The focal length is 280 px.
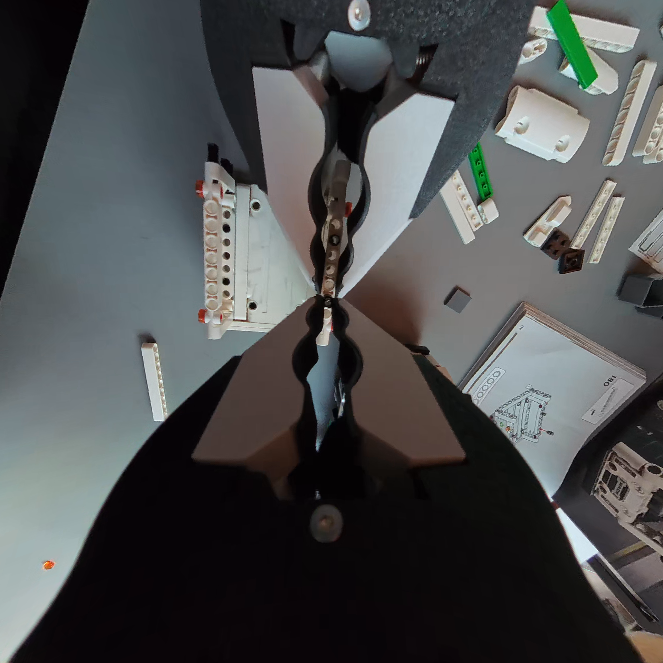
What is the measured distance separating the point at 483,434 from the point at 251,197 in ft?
0.57

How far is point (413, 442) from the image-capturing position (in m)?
0.07

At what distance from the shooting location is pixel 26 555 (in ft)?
0.93

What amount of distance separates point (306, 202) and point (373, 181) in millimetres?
29

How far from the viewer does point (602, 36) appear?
161mm

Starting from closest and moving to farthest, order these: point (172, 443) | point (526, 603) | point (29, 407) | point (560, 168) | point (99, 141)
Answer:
point (526, 603) < point (172, 443) < point (99, 141) < point (560, 168) < point (29, 407)

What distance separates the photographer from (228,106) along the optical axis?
95mm

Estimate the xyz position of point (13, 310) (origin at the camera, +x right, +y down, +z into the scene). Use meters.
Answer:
(-0.217, -0.014, 0.190)

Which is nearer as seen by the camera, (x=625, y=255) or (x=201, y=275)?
(x=201, y=275)

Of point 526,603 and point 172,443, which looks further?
point 172,443

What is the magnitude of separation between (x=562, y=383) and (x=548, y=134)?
0.22 metres

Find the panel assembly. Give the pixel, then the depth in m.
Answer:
(251, 258), 0.183 m

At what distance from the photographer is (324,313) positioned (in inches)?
6.35

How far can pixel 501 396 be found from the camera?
0.27m

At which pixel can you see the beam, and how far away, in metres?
[332,251], 0.140 metres

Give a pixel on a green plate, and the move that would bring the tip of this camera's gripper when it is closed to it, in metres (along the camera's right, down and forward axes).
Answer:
(572, 43), offset (0.137, -0.148, 0.005)

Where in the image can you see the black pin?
(327, 300)

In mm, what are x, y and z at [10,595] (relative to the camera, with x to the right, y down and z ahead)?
(-353, 290, 306)

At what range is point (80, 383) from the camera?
0.22 metres

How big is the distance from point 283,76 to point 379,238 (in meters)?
0.07

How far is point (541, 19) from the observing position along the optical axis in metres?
0.15
